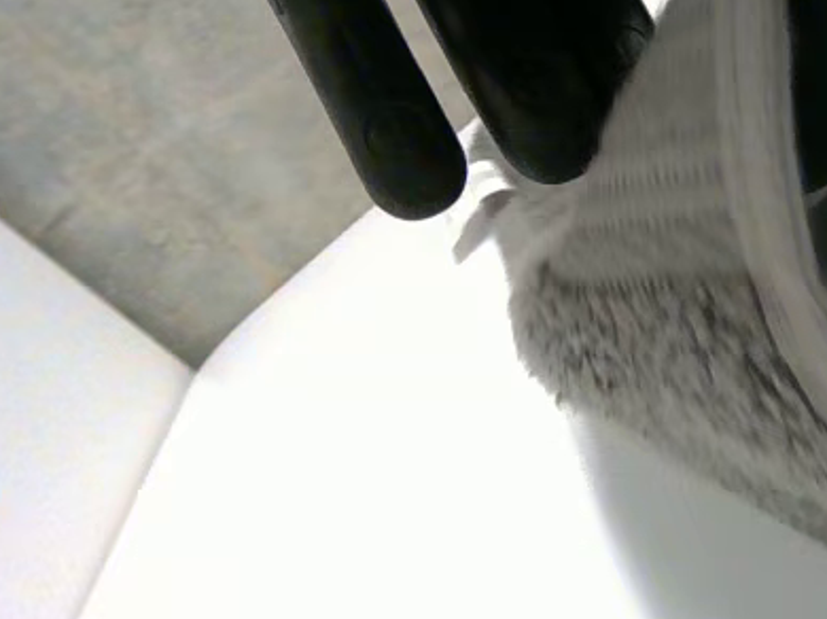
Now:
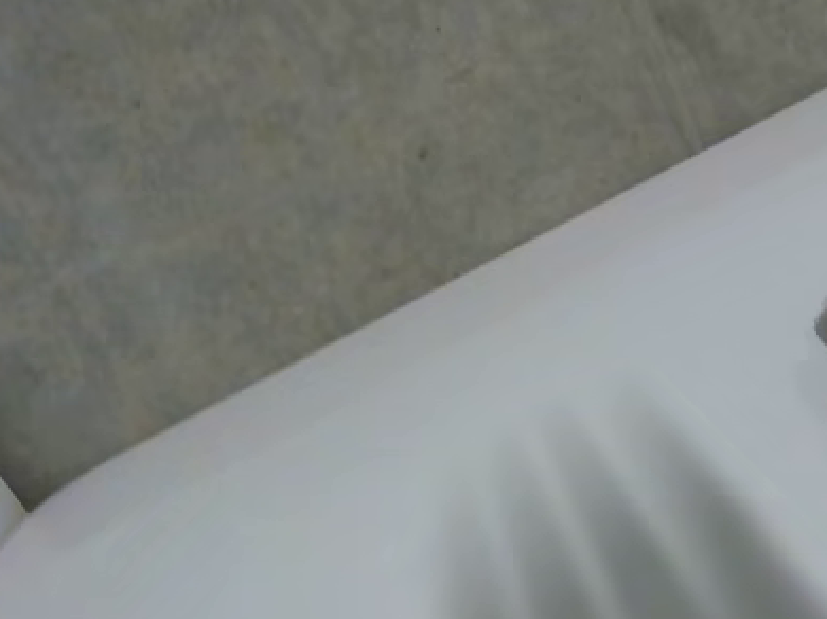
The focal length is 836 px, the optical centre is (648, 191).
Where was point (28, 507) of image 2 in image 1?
[194, 366]
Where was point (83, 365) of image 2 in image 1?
[198, 231]
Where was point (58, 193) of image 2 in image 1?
[118, 67]
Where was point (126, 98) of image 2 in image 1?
out of view
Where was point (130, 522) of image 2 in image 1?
[285, 351]
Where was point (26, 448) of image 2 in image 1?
[173, 317]
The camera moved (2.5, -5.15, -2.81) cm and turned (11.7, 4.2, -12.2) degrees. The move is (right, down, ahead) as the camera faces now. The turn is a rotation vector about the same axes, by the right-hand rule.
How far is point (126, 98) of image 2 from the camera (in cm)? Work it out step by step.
In image 1: out of view, so can't triangulate
Depth ≈ 57.8 cm
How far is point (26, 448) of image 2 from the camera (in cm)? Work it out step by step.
In image 1: (173, 317)
Lens distortion: too large to triangulate
Depth ≈ 58.3 cm
